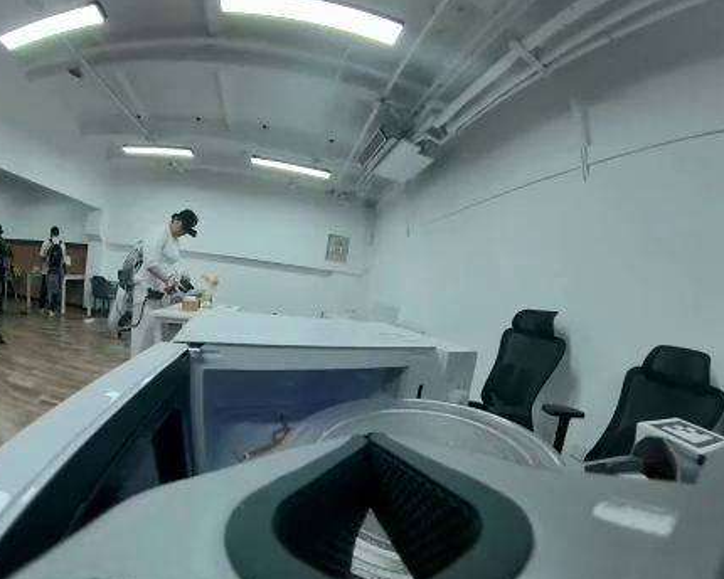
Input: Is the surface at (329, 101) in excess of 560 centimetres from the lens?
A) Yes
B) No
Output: B
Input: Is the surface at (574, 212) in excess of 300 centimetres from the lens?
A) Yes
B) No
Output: B
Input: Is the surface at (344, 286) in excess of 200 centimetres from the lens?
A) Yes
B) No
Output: A
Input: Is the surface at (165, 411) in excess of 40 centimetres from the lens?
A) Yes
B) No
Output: B
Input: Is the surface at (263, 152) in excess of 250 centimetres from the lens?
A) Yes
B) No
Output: A
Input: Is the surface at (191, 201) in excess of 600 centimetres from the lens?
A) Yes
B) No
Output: B
